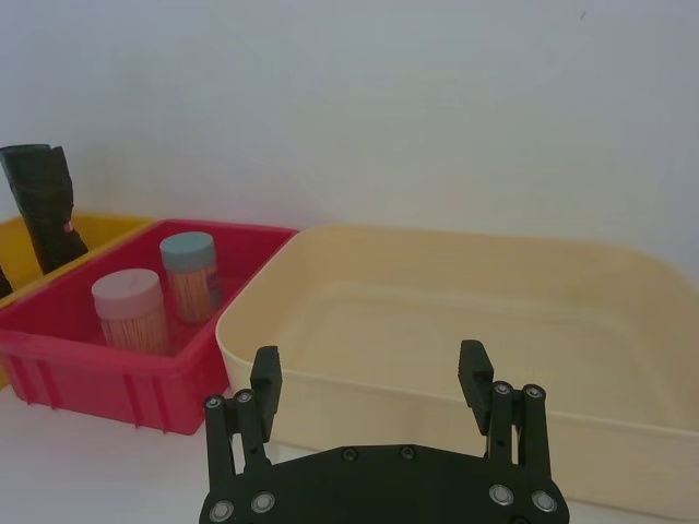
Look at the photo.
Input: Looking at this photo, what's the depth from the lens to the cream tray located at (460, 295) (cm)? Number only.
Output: 41
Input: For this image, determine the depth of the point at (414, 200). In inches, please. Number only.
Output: 17
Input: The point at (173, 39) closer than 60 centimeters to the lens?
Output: yep
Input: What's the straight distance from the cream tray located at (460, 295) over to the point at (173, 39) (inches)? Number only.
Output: 15
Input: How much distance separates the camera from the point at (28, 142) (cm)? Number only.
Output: 55
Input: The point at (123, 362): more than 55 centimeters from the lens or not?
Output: nope
